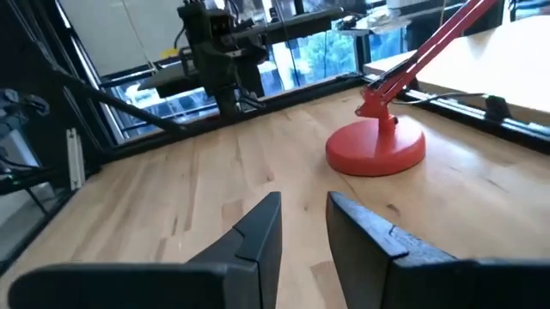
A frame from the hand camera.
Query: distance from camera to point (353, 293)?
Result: ~7.7 cm
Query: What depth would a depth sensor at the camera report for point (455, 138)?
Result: ~42.8 cm
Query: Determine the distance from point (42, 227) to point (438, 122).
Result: ~73.0 cm
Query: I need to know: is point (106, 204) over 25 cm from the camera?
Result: Yes
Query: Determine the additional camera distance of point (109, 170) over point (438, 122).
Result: ~18.5 cm
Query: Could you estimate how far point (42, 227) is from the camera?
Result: ~49.4 cm
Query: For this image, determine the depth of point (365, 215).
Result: ~8.2 cm
